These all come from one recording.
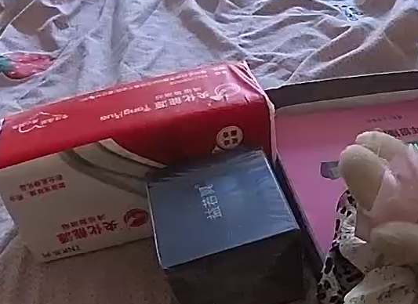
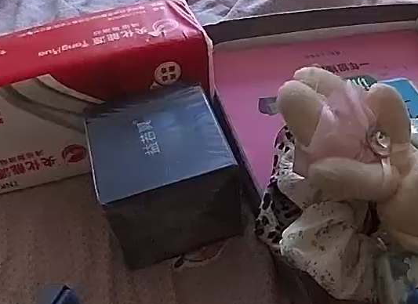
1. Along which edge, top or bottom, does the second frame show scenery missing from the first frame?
Bottom
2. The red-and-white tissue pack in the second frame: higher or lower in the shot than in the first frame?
Higher
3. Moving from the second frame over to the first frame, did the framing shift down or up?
Up
